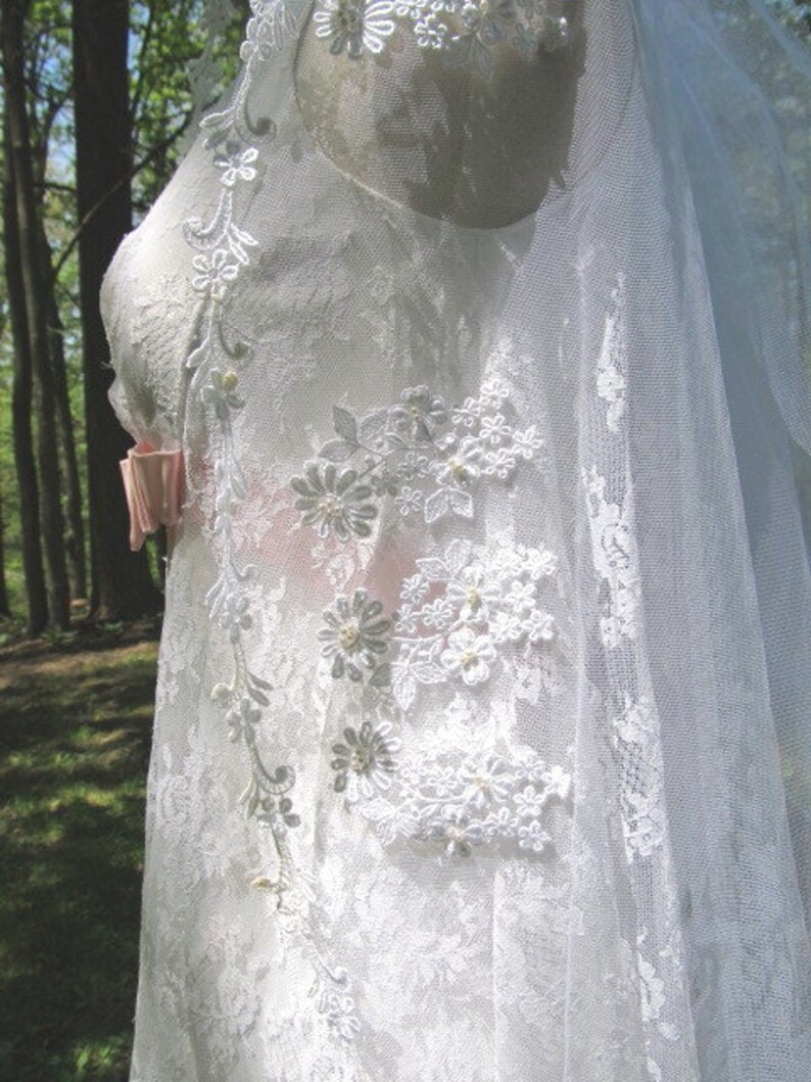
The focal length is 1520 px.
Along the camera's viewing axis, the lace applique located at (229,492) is 65 cm out.
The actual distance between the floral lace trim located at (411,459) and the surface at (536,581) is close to 7 cm.
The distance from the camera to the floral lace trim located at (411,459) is 64 cm.
